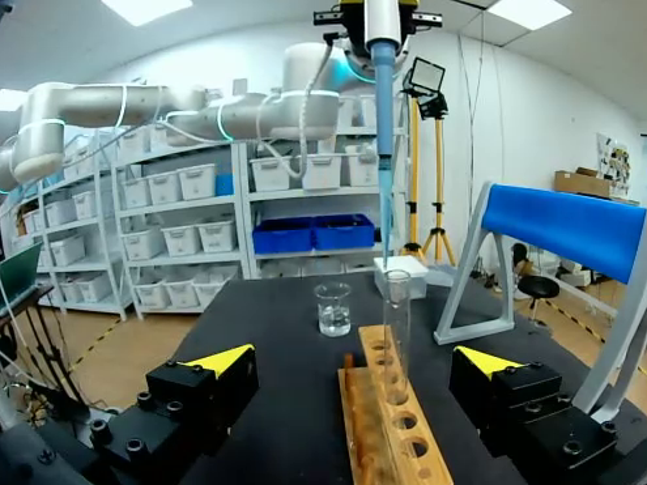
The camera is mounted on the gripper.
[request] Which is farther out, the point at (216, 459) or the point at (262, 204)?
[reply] the point at (262, 204)
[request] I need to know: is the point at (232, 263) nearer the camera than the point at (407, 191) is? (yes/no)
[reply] no
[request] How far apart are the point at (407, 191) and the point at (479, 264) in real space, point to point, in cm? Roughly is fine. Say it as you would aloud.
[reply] one hundred thirty-five centimetres
